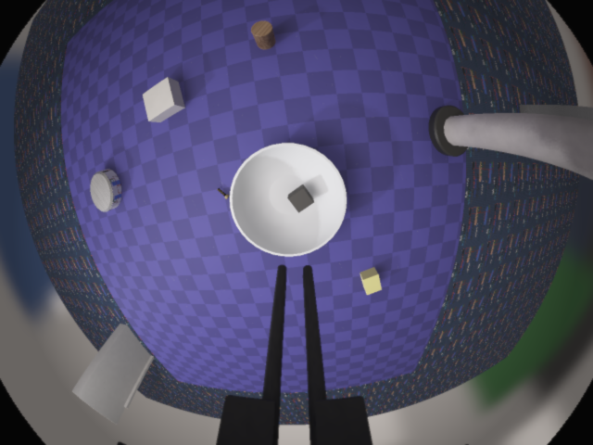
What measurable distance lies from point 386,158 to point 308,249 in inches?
7.43

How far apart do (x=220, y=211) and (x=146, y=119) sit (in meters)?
0.226

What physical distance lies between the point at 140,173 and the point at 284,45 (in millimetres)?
334

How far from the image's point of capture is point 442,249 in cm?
35.3

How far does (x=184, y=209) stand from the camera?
1.084ft

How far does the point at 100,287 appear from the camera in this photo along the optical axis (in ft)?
5.024

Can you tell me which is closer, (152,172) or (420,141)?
(420,141)

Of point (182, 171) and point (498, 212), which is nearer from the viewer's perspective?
point (182, 171)

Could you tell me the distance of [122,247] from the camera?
0.363 m

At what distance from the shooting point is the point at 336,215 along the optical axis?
29.0cm

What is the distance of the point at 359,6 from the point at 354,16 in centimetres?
2.7

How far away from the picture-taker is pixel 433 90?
0.250m

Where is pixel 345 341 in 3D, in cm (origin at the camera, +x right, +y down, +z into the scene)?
(11.9, 29.1, 44.2)

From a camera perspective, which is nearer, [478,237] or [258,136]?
[258,136]

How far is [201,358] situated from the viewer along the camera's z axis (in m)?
0.493

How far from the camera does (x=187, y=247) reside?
357 mm

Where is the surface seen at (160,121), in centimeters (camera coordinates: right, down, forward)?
(-23.1, -17.1, 27.4)

